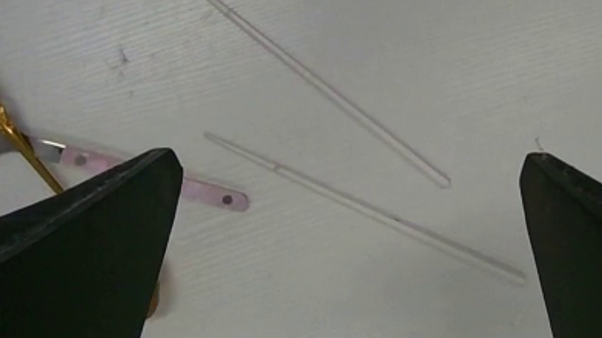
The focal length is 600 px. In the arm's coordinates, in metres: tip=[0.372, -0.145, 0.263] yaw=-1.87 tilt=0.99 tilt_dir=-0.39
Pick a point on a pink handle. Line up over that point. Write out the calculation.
Pink handle: at (214, 193)
Spot straight below the gripper: (311, 158)
Offset right in the image ≈ -0.061 m
Offset up in the image ≈ -0.023 m
Image right, in the arm's axes = (cos(yaw), sin(yaw)) = (cos(-1.87), sin(-1.87)) = (-0.295, -0.956)
Image up, in the arm's axes = (-sin(yaw), cos(yaw)) = (0.956, -0.295)
Move = offset right × image right + offset up × image up = -0.061 × (-0.295, -0.956) + (-0.023) × (0.956, -0.295) = (-0.004, 0.065) m
Target = tip + move = (0.372, -0.145) + (-0.004, 0.065) = (0.368, -0.080) m
Distance to move = √((-0.004)² + 0.065²) = 0.065 m
Lined up already (within 0.02 m)? 0.065 ≥ 0.02, so no
